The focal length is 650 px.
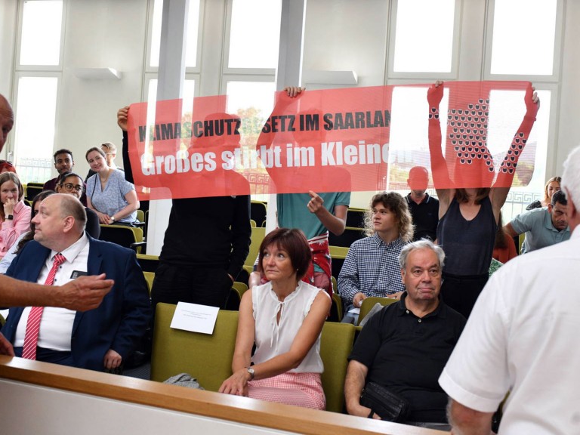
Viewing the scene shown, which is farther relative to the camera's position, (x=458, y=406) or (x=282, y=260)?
(x=282, y=260)

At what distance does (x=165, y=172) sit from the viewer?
3933mm

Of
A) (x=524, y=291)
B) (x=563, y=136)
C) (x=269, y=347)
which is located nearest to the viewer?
(x=524, y=291)

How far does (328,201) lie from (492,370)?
8.18ft

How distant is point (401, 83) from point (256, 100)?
711cm

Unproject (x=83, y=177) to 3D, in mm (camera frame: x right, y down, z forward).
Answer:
(-3708, -712, 11518)

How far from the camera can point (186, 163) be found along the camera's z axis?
389 cm

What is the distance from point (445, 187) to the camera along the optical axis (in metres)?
3.51

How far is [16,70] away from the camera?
1210 cm

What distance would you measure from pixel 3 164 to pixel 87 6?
7006 mm

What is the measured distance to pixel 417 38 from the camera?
34.6 feet

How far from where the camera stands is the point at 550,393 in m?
1.35

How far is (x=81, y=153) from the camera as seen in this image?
11.7 meters

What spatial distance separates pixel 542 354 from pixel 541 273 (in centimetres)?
16

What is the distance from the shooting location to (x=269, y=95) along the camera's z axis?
3912 mm

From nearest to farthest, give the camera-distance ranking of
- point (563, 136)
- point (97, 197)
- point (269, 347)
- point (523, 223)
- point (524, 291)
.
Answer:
point (524, 291)
point (269, 347)
point (523, 223)
point (97, 197)
point (563, 136)

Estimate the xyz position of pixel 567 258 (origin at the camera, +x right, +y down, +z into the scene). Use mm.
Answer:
(561, 83, 1335)

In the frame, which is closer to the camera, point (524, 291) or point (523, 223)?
point (524, 291)

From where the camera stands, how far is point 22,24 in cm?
1213

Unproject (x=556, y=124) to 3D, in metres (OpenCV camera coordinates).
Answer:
(4.03, -1.41, 9.96)

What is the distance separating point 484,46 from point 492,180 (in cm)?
747

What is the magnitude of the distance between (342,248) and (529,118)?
2274 mm
